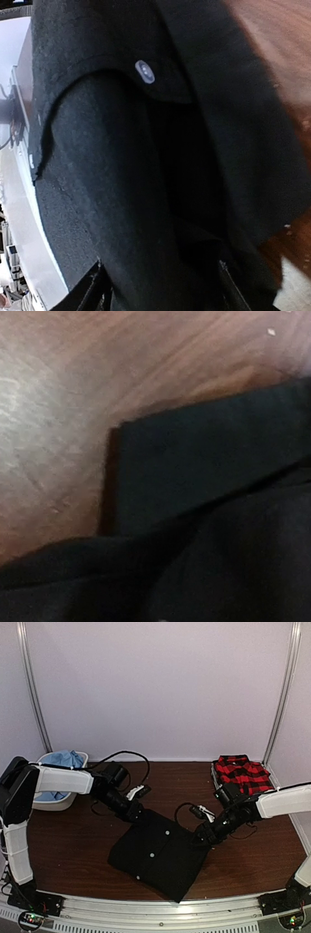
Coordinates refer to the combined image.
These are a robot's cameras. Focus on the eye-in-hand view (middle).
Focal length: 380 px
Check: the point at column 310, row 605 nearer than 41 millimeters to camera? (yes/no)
No

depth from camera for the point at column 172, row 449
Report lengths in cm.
14.9 centimeters

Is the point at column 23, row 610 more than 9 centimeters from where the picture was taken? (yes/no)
Yes

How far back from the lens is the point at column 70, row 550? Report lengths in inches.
5.1 inches

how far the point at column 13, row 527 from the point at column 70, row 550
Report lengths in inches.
0.8 inches

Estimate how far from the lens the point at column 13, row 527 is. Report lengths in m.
0.123 meters

